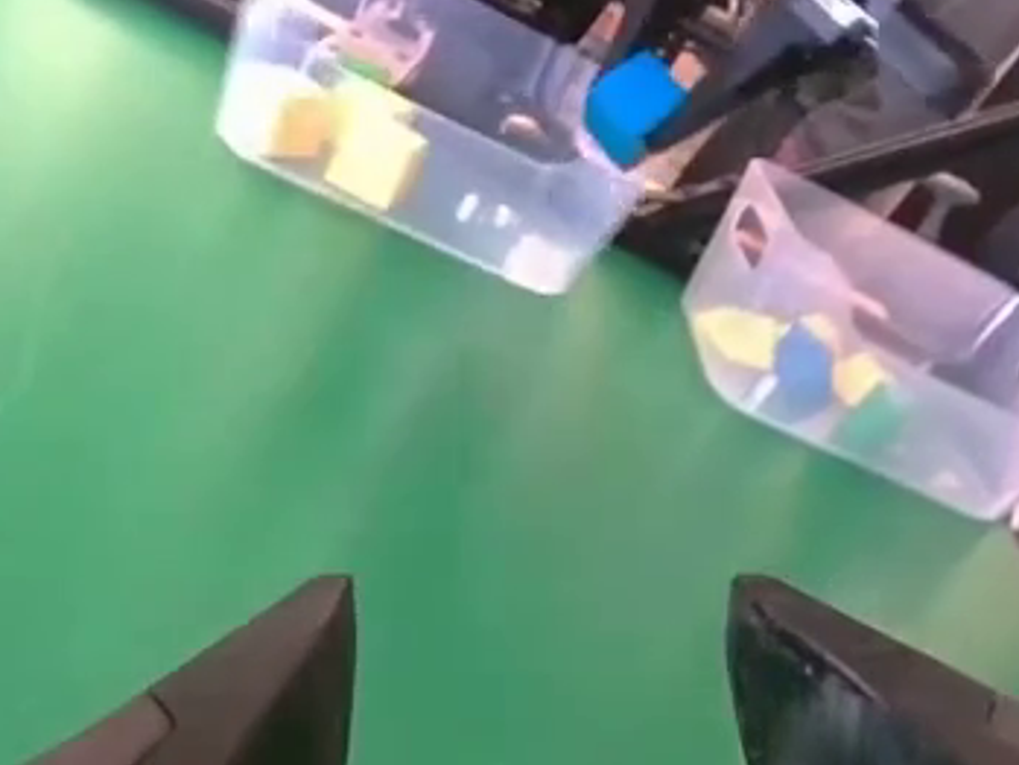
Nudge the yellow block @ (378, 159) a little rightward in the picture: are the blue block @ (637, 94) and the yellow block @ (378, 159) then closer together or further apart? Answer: closer together
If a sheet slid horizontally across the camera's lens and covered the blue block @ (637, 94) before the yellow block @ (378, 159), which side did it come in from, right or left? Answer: right
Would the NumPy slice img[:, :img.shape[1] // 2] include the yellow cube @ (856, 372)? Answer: no
